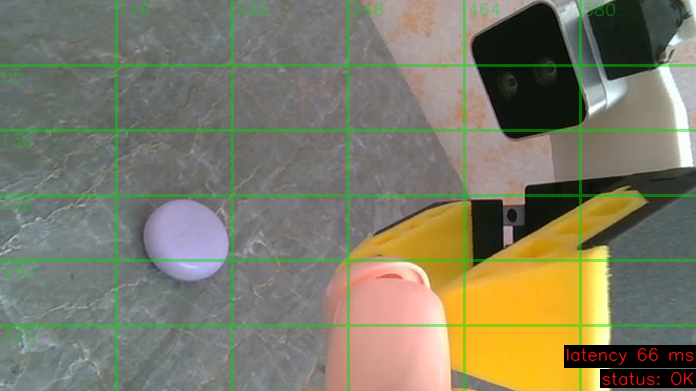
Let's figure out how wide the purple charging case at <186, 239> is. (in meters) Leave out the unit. 0.049
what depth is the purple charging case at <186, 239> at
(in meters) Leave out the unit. 0.273
